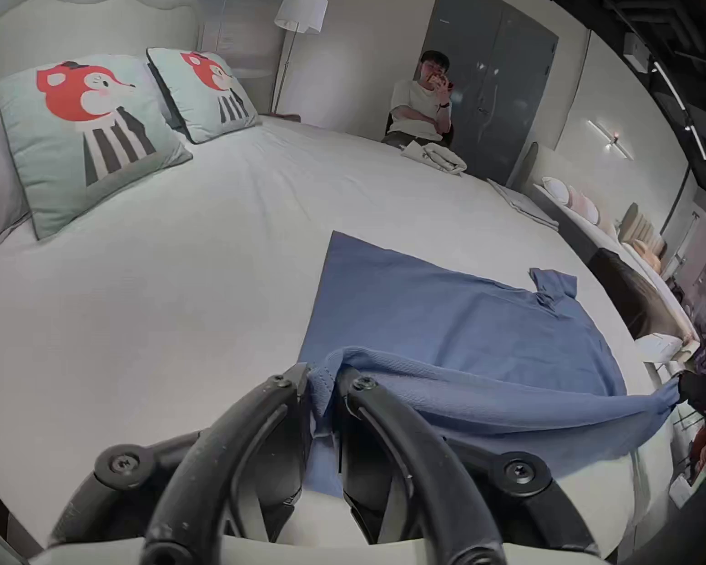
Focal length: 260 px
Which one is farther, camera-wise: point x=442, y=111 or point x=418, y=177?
It would be point x=442, y=111.
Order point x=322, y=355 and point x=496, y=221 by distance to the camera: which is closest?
Point x=322, y=355, it seems.
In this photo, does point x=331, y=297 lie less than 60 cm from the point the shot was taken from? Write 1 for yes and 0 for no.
1
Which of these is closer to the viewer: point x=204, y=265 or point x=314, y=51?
Point x=204, y=265 is nearer.
